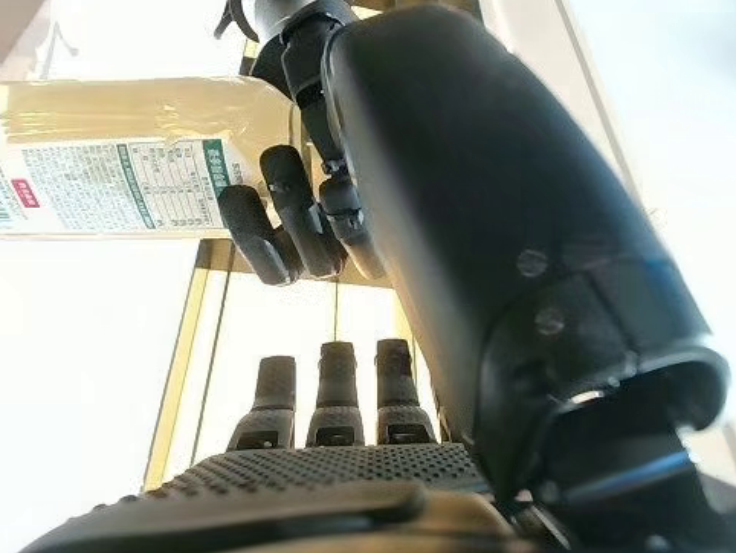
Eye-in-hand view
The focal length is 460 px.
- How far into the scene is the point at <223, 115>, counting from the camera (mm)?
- Approximately 169 mm.
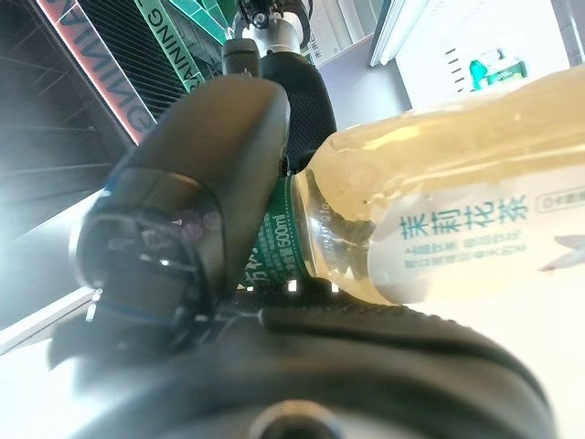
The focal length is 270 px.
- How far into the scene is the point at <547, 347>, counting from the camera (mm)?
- Approximately 288 mm.
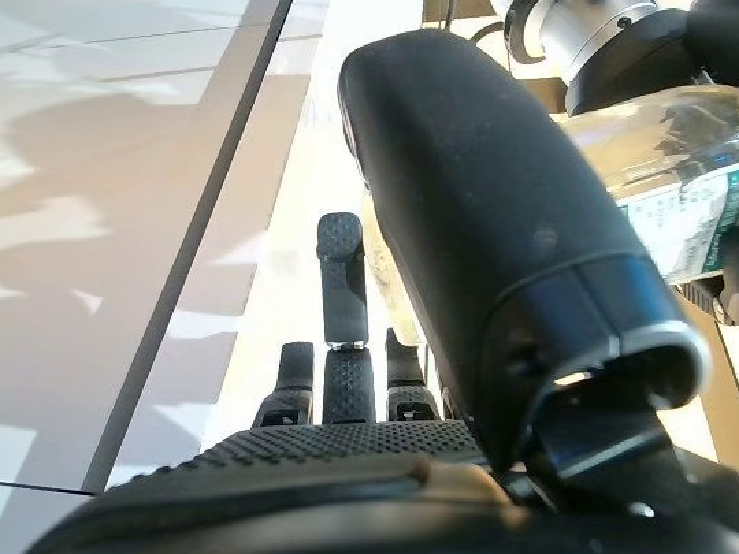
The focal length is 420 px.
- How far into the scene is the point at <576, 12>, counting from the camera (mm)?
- Approximately 201 mm.
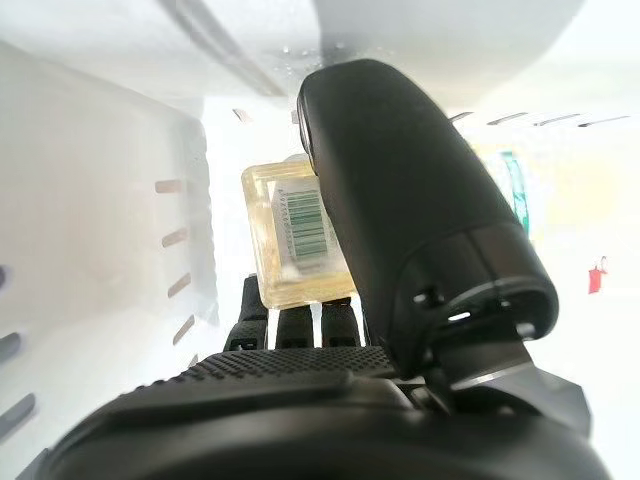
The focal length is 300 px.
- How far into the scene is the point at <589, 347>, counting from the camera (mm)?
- Approximately 234 mm.
